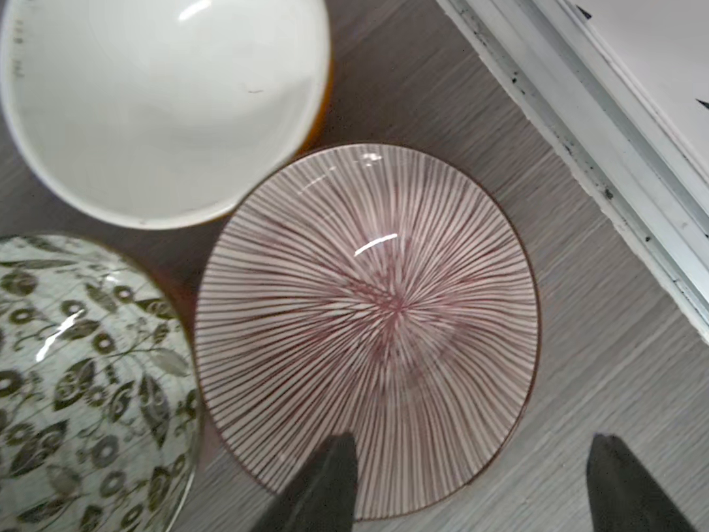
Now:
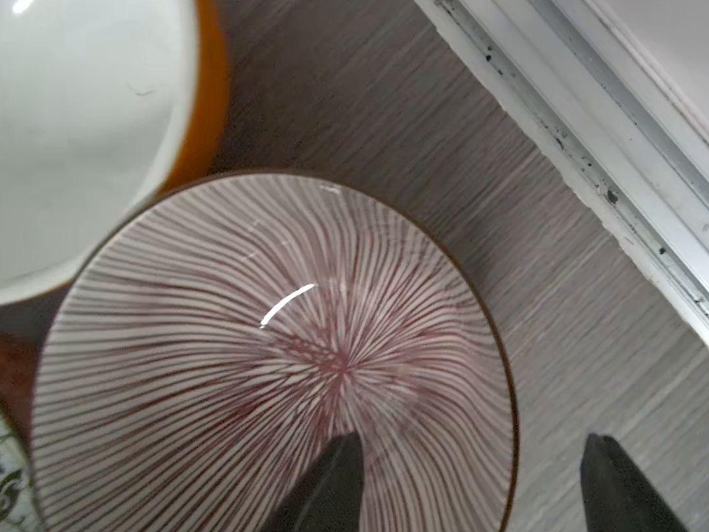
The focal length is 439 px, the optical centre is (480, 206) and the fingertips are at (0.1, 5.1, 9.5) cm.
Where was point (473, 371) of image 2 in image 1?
[507, 307]
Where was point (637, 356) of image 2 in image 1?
[625, 314]
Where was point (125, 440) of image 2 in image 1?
[245, 338]
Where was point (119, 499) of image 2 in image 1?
[240, 380]
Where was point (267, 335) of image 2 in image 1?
[342, 279]
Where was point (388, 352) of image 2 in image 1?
[434, 296]
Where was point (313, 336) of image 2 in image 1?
[376, 282]
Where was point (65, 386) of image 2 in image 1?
[215, 288]
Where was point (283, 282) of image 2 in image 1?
[357, 237]
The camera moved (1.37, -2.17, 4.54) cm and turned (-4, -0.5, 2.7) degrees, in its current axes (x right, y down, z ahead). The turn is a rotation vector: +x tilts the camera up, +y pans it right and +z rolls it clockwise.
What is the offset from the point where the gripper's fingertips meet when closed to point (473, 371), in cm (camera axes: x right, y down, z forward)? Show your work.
In image 1: (507, 307)
Lens distortion: small
Without the rotation = (507, 307) rotated by (4, 0.5, -2.7) degrees = (514, 274)
Disparity in y = 274 - 371 = -97 px
Pixels from centre = 274 - 206 = 68 px
Depth = (focal length × move down - pixels from centre × move ahead) / disparity = (439 × (-2.17) - 68 × 4.54) / (-97) = (-952.63 - 308.72) / (-97) = -1261.35 / (-97) = 13.0 cm
Right of the camera ≈ -0.2 cm
Down from the camera ≈ 4.6 cm
Offset = (right, down, depth) - fingertips = (-0.2, 4.6, 13.0) - (0.1, 5.1, 9.5) = (-0.3, -0.5, 3.5) cm
Would closing now pinch that exact spot? no
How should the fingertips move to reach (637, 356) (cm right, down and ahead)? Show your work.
In image 1: (625, 314)
Lens distortion: small
Without the rotation = (625, 314) rotated by (4, 0.5, -2.7) degrees = (631, 275)
Disparity in y = 275 - 356 = -81 px
Pixels from centre = 275 - 206 = 69 px
Depth = (focal length × move down - pixels from centre × move ahead) / disparity = (439 × (-2.17) - 69 × 4.54) / (-81) = (-952.63 - 313.26) / (-81) = -1265.89 / (-81) = 15.6 cm
Right of the camera ≈ 5.6 cm
Down from the camera ≈ 5.0 cm
Offset = (right, down, depth) - fingertips = (5.6, 5.0, 15.6) - (0.1, 5.1, 9.5) = (5.5, -0.1, 6.1) cm
Would closing now pinch that exact spot? no
